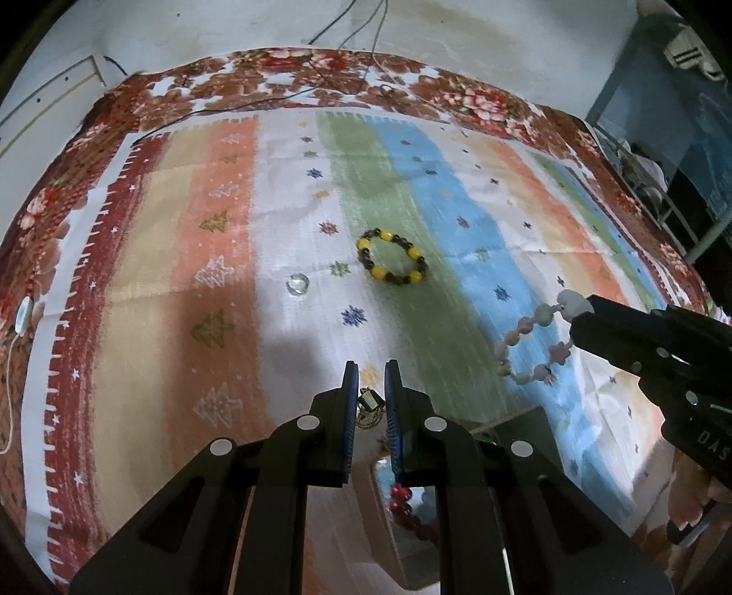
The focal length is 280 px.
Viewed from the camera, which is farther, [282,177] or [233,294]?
[282,177]

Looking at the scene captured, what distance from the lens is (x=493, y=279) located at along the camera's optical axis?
1.084 ft

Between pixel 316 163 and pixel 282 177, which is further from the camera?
pixel 316 163

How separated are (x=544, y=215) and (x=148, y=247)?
0.650 m

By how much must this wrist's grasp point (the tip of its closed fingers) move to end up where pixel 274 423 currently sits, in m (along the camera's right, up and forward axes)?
(-0.073, -0.058, 0.061)

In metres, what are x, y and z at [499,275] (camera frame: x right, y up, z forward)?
(0.167, 0.034, 0.336)

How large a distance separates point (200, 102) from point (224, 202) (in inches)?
17.17

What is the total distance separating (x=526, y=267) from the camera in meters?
0.357

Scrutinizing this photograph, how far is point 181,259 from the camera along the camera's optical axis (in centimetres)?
25.2

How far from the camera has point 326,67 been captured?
62.1cm

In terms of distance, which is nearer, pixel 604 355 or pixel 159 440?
pixel 604 355

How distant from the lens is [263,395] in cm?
20.2

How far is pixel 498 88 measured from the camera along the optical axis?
2.493 feet

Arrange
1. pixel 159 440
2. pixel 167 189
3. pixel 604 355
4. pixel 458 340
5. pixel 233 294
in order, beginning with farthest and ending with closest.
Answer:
pixel 167 189 > pixel 458 340 > pixel 233 294 > pixel 159 440 > pixel 604 355

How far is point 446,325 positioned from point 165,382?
0.896ft

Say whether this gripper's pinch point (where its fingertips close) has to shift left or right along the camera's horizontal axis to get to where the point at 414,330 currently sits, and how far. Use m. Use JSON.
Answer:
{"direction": "right", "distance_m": 0.042}

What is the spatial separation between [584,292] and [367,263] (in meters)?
0.371

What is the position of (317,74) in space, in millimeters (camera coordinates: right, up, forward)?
(-149, 643, 591)

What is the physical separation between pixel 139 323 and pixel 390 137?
1.669ft

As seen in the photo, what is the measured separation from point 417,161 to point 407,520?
502mm

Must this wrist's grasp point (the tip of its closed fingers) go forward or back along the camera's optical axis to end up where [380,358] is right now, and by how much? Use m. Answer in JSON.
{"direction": "forward", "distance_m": 0.114}

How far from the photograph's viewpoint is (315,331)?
24.6cm

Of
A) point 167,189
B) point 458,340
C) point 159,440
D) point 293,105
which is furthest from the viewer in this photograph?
point 293,105

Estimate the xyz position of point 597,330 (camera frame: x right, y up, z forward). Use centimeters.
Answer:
(10.2, -1.3, 9.5)

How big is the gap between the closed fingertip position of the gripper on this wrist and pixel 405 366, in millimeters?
122

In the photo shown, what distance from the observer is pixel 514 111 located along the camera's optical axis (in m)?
0.727

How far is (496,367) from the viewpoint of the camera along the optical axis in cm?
26.4
